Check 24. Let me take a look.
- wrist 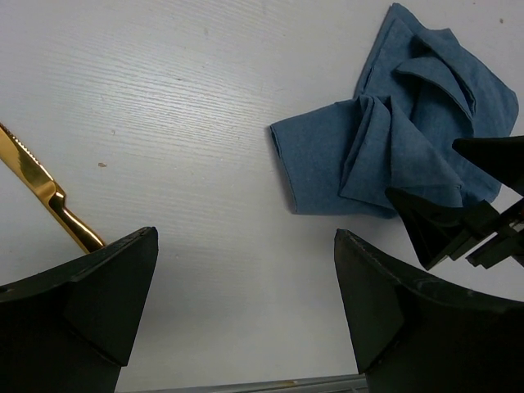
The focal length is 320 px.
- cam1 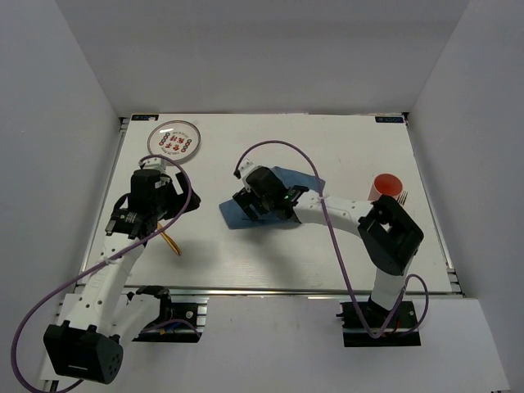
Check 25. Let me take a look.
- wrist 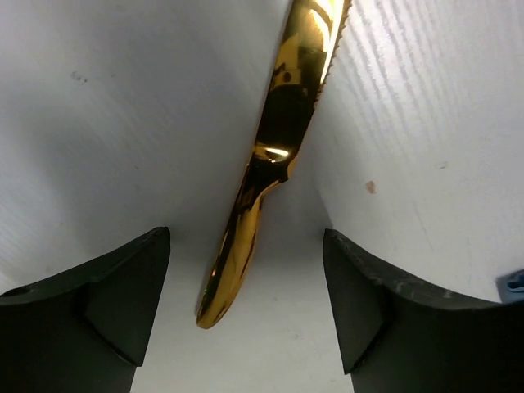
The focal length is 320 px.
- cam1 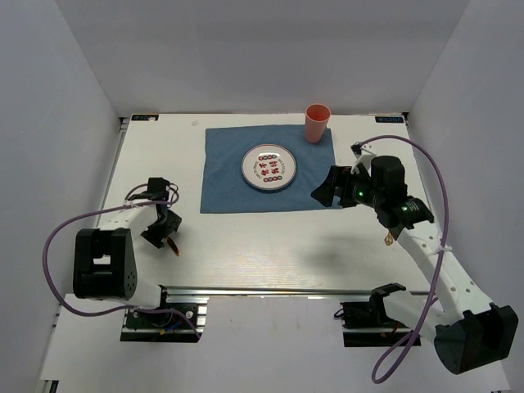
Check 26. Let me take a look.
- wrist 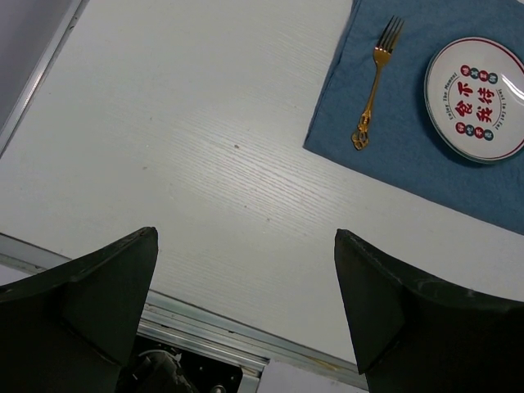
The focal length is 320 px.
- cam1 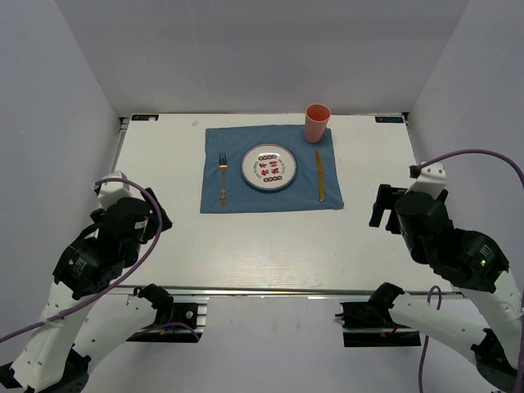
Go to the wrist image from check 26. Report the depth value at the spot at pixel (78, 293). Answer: About 0.085 m
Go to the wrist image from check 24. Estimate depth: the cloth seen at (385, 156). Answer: About 0.321 m
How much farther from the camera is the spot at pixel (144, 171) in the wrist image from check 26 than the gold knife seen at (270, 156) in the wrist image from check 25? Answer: 0.280 m
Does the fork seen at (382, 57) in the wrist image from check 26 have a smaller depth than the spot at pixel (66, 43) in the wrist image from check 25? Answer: No
